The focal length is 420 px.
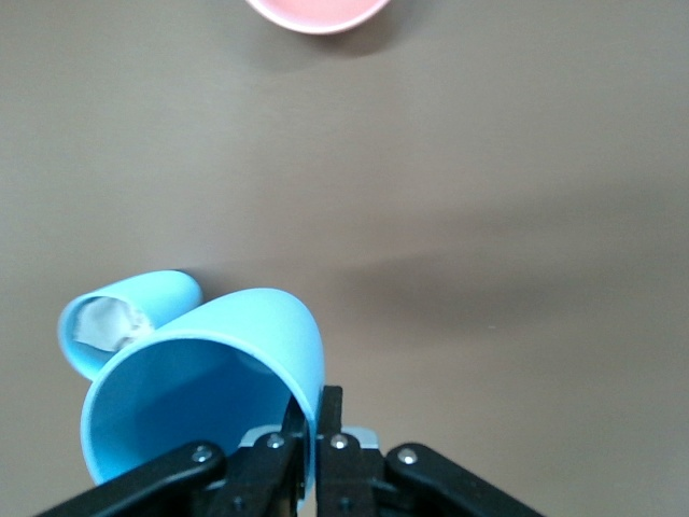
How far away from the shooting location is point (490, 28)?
0.327 metres

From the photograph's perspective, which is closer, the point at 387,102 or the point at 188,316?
the point at 188,316

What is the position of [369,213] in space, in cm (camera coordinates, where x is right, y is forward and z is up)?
(2.0, 37.1, 4.1)

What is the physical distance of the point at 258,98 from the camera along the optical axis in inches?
13.96

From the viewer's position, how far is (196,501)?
0.105 metres

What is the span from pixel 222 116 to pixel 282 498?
33.1cm

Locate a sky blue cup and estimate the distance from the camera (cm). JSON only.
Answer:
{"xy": [205, 378], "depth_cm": 21.3}

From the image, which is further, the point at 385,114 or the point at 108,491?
the point at 385,114

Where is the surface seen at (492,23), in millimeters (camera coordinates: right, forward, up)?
(114, 325, 187)

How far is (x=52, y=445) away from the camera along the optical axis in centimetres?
46.5

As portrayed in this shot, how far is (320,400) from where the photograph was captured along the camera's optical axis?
5.79 inches

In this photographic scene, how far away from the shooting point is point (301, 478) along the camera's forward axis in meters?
0.128

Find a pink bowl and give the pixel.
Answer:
[317,10]

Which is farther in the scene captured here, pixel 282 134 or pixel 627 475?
pixel 627 475

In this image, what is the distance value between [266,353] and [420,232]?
0.257m

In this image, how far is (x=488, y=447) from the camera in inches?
16.57

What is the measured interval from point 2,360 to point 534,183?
0.563m

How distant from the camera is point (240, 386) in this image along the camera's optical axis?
0.230 meters

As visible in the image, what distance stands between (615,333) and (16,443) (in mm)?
643
